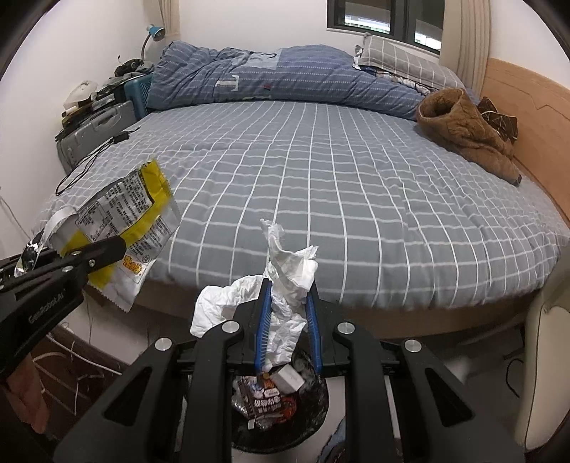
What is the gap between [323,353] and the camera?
0.213ft

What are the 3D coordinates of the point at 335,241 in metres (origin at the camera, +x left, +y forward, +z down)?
(-0.060, 0.286, 0.012)

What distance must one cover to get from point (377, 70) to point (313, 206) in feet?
3.284

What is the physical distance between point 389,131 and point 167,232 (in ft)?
2.587

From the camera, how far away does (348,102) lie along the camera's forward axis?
889 millimetres

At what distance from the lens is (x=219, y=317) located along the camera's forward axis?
103 millimetres

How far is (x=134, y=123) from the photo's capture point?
0.868 metres

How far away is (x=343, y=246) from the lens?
28.2 centimetres

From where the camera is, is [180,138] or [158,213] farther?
[180,138]

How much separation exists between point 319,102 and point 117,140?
92.6 cm

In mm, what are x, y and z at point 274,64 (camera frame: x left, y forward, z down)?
(75, 816, -795)

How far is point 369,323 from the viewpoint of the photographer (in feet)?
1.207

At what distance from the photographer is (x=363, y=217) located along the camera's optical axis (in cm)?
31.6

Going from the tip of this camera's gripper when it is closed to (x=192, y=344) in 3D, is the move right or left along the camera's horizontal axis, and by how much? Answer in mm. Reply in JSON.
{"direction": "left", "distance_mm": 38}

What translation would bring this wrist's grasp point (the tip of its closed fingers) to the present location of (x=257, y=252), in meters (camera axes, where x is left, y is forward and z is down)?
(0.044, 0.155, -0.010)

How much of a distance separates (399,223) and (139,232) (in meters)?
0.332

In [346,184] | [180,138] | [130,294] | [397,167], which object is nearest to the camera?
[130,294]

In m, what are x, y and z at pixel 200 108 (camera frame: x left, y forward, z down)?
(0.440, 0.889, -0.607)

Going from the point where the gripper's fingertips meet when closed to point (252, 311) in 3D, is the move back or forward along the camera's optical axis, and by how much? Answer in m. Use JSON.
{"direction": "back", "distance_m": 0.041}

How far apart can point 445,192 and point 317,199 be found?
1.012 ft

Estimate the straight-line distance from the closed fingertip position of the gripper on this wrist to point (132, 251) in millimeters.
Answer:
131

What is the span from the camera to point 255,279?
0.111m

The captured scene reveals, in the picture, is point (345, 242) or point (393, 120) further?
point (393, 120)

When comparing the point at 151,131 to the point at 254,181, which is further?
the point at 151,131

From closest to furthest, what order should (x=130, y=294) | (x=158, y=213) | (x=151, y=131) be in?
(x=130, y=294)
(x=158, y=213)
(x=151, y=131)

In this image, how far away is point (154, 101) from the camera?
2.794 feet

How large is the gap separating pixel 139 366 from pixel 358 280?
10.30 inches
